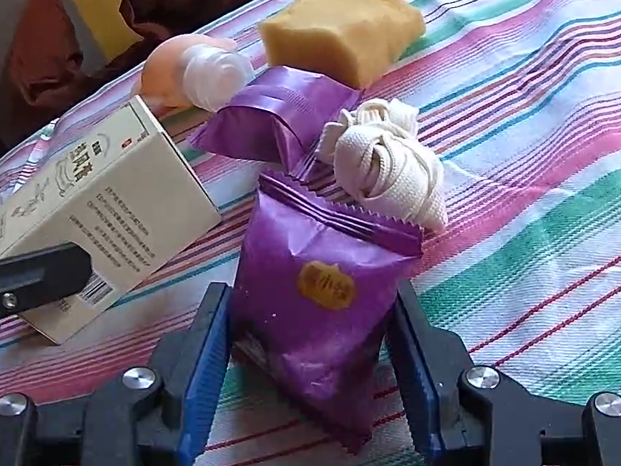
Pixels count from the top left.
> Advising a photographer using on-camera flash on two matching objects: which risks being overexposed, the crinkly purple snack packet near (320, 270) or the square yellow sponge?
the crinkly purple snack packet
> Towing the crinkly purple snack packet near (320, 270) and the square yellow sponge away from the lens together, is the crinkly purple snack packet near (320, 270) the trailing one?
yes
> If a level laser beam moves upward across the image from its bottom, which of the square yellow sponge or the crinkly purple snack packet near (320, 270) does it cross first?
the crinkly purple snack packet
